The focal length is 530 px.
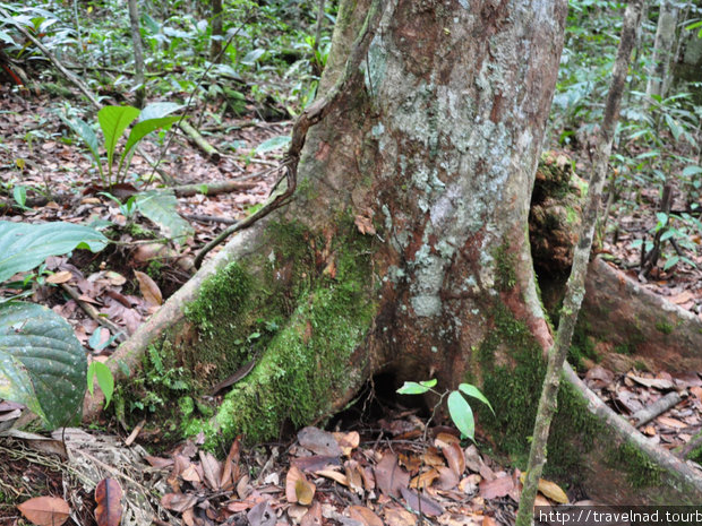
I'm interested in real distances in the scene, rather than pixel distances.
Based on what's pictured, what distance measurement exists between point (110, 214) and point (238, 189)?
1418 millimetres

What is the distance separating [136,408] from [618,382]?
2.88m

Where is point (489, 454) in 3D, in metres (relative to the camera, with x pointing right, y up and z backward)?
(0.73, -1.01, -2.78)

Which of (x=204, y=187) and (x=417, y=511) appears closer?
(x=417, y=511)

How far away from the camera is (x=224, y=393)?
103 inches

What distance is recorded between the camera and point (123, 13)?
8.70 m

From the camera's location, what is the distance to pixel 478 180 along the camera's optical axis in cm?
255

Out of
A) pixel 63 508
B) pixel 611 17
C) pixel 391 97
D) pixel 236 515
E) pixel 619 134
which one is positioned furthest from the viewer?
pixel 611 17

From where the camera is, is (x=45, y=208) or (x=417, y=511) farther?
(x=45, y=208)

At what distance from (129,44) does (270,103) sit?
2437 millimetres

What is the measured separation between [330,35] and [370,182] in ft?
22.7

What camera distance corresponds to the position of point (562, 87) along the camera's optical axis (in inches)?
246

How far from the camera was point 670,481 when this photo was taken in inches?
94.6

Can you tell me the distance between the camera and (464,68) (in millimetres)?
2438

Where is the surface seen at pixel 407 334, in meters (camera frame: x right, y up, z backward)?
(0.30, -0.38, -2.84)

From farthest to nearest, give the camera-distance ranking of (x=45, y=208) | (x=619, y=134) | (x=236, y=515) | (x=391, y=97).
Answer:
(x=619, y=134) > (x=45, y=208) > (x=391, y=97) > (x=236, y=515)

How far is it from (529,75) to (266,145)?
1543mm

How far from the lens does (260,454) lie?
2.52 metres

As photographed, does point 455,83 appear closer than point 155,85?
Yes

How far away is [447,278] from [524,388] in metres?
0.70

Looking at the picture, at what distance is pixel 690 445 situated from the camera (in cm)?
275

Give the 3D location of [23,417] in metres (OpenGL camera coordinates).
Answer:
(-1.24, -0.58, -2.01)

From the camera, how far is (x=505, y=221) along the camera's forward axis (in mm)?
2610
